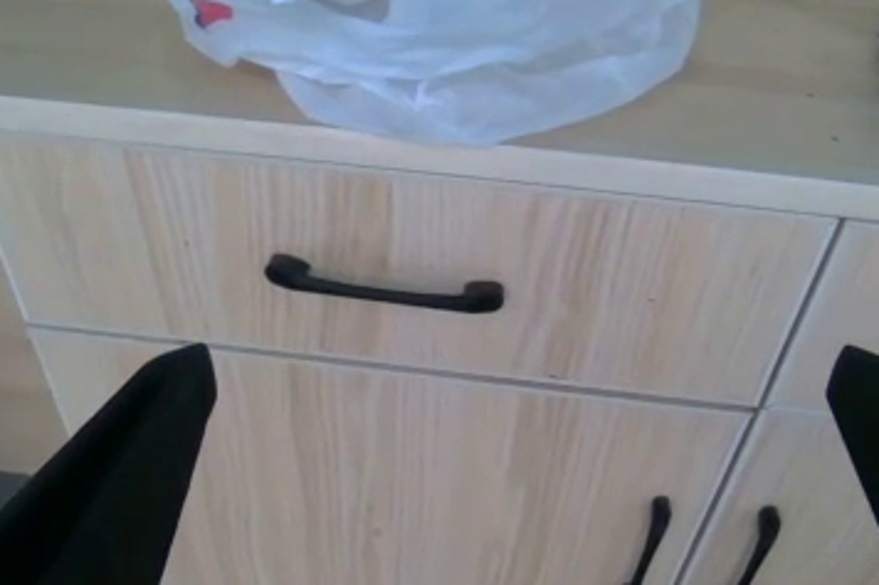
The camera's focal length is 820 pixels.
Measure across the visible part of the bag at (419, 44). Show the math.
Physical size ≈ 25.9 cm
Endpoints: (191, 44), (690, 44)
Size in the image = 690 - 191 = 499 px
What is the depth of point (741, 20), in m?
0.539
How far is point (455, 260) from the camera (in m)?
0.442
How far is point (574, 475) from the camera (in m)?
0.553
